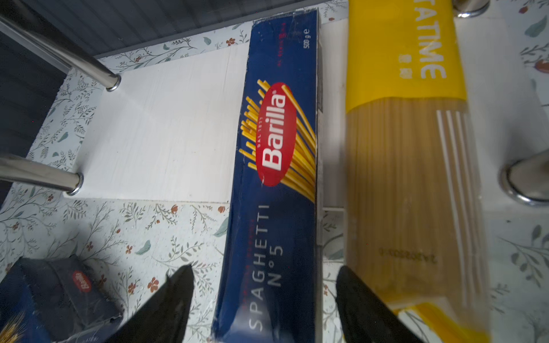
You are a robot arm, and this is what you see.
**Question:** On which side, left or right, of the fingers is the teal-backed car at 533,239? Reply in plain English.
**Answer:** I can't see the teal-backed car here.

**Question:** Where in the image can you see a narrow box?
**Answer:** 276,149

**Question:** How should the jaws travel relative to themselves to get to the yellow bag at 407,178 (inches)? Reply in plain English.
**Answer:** Move the gripper 3.6 inches to the right, 1.1 inches up and 1.7 inches forward.

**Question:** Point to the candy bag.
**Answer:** The camera can't see the candy bag from here.

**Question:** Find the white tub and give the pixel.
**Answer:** I can't find the white tub in this picture.

